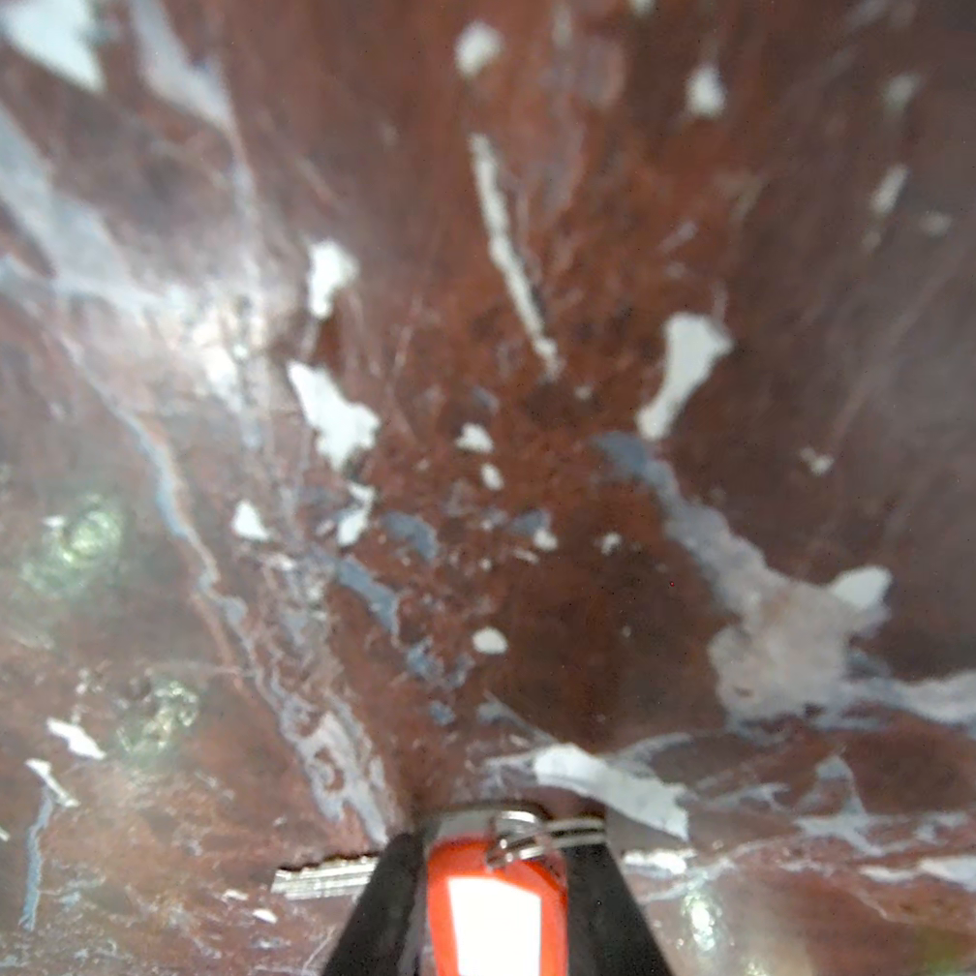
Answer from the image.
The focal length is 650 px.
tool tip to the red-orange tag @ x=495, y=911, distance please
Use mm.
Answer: 8 mm.
